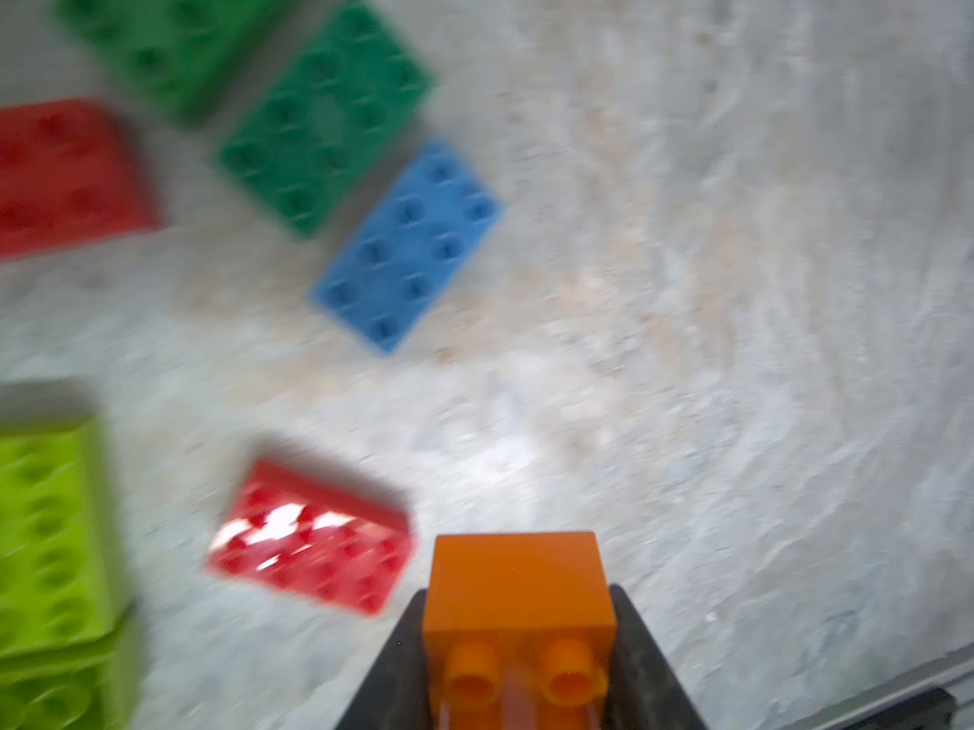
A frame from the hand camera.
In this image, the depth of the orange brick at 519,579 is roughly three inches.
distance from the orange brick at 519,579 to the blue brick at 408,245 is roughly four inches
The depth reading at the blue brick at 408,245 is six inches.
